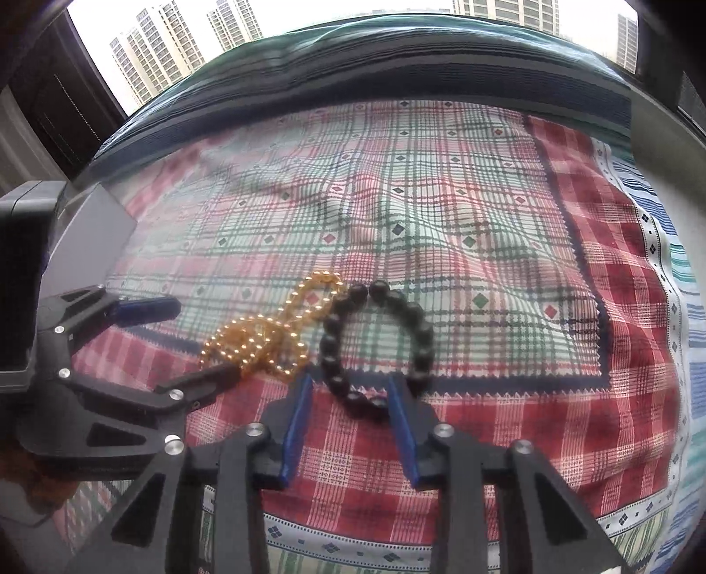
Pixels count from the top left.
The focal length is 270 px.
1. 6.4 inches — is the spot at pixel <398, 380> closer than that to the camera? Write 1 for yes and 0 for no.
1
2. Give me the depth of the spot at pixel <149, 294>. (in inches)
8.7 inches
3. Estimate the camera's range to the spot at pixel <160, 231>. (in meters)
0.274 meters
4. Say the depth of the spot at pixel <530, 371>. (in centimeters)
12.3 centimeters
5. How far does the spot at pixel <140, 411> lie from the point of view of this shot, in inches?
3.2 inches
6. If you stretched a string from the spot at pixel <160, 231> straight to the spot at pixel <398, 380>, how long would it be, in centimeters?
32.5 centimeters
